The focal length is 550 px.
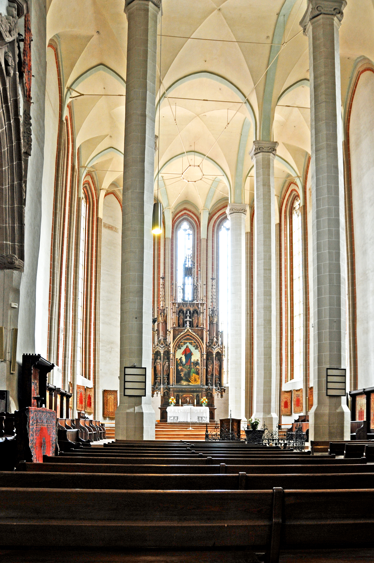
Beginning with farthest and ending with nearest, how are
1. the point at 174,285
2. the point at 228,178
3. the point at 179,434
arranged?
the point at 174,285 > the point at 228,178 > the point at 179,434

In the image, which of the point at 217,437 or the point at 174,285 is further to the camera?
the point at 174,285

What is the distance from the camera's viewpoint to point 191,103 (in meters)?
22.7

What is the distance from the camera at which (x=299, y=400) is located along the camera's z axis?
23.5 m

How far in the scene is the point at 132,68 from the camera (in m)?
14.1

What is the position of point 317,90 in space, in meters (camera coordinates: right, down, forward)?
(3.18, -4.67, 13.36)

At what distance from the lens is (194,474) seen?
2.70 m

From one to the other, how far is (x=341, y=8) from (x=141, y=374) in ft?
33.7

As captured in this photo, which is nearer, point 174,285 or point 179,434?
point 179,434

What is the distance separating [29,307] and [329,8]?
10.2 metres

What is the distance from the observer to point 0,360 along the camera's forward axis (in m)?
9.54

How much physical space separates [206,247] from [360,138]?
14.5 meters

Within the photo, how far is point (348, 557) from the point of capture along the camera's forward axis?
6.90 feet

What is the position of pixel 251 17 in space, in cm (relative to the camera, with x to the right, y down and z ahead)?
(209, -851, 1766)

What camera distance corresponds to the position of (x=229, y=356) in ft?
80.0

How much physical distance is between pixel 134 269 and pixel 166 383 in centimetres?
1547

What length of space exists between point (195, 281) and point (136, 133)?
16505 millimetres

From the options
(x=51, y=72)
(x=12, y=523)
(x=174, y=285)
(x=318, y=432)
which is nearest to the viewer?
(x=12, y=523)

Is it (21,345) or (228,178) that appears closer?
(21,345)

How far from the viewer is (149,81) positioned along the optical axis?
14.1m

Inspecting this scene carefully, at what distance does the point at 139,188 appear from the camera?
44.7ft

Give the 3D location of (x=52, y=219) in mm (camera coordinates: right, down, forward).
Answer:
(-4419, -2017, 17953)

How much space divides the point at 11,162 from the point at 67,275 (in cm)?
1096
